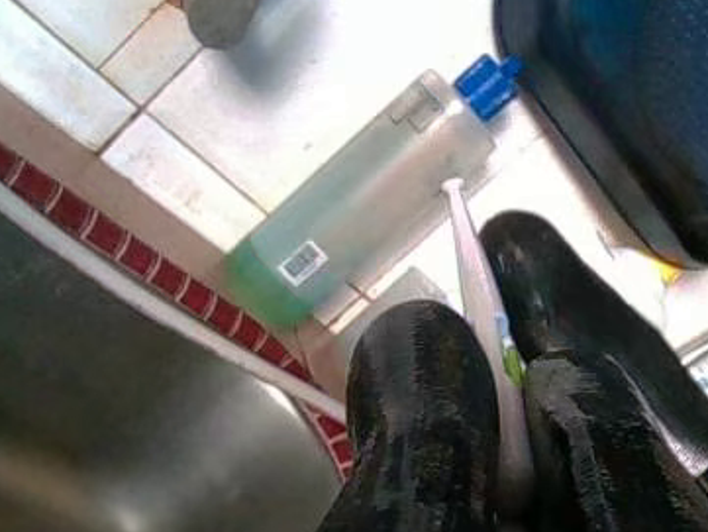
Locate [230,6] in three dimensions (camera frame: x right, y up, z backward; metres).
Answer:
(-0.053, 0.112, -0.364)

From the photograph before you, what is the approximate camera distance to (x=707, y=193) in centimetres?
48.6

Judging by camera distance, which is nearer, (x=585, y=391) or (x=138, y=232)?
(x=585, y=391)

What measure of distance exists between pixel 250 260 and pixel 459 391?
386 mm

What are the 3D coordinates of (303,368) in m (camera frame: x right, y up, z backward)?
(-0.029, -0.060, -0.466)

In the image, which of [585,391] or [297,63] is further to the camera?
[297,63]

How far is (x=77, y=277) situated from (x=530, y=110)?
298 mm

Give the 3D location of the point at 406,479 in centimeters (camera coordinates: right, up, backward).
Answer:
(0.5, -1.9, -6.7)

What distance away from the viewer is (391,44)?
0.470 metres

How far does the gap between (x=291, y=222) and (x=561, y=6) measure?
189 millimetres

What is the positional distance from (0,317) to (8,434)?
7.7 centimetres

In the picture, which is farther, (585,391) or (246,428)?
(246,428)

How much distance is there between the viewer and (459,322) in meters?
0.095

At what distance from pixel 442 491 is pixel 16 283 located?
34.9cm

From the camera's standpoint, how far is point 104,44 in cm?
42.8

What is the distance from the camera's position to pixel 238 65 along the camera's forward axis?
0.452 meters

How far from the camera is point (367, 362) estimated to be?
9.4 centimetres

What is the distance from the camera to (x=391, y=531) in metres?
0.062

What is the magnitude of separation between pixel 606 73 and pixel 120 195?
276 mm

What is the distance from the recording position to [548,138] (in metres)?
0.533

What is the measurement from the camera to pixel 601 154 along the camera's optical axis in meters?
0.495
